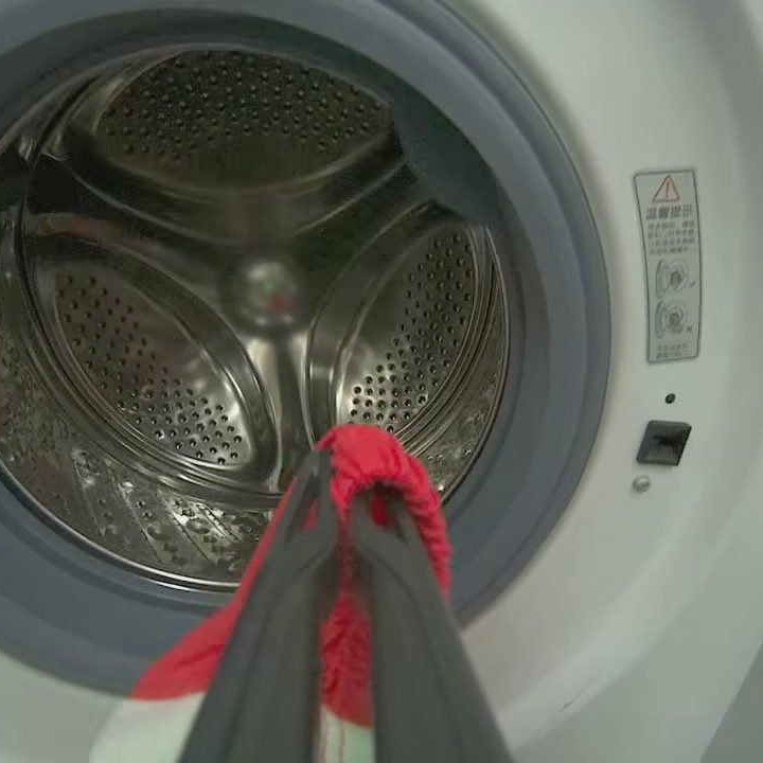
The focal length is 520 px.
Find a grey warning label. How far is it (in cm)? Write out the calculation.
Location: (668, 264)
Edges: (663, 170), (680, 360)
Apparent span = sqrt((680 - 663)**2 + (360 - 170)**2) = 191 px
Physical span ~ 7.9 cm
Distance = focal length * physical span / apparent span = 520 * 7.9 / 191 = 21.5 cm
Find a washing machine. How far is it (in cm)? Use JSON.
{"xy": [743, 105], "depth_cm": 17.8}
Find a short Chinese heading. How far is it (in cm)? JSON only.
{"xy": [668, 214], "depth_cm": 19.7}
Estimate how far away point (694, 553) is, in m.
0.241
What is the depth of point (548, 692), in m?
0.262
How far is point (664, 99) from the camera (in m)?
0.181
